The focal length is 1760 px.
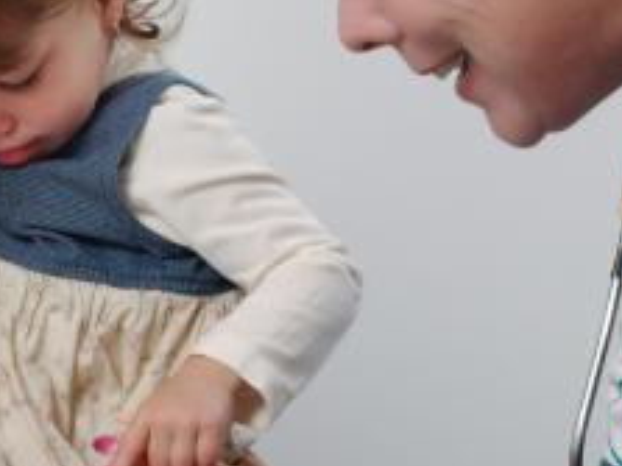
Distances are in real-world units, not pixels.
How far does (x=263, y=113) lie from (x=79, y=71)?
92 centimetres

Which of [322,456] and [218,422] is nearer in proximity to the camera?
[218,422]

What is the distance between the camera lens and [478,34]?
1.34 meters

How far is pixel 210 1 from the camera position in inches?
95.0

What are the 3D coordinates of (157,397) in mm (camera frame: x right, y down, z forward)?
(-122, 132, 1403)

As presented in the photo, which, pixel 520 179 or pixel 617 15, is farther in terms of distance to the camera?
pixel 520 179

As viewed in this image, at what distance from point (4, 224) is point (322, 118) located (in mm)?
943

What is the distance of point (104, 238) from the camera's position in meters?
1.52

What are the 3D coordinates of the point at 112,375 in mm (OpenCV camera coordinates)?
(-170, 123, 1510)

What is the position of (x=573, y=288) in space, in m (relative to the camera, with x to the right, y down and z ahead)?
(0.36, 0.08, 2.52)

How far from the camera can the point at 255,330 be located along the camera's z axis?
1419 millimetres

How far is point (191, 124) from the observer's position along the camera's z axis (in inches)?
59.7

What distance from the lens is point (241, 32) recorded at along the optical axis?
2.43m

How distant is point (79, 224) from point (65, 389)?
0.47 feet

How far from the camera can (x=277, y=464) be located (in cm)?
247

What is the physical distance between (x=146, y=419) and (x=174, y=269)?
18cm

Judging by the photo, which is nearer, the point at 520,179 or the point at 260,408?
the point at 260,408

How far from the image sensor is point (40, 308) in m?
1.50

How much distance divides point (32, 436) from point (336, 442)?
105cm

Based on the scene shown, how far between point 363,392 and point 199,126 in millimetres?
1039

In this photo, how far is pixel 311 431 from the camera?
2.48m
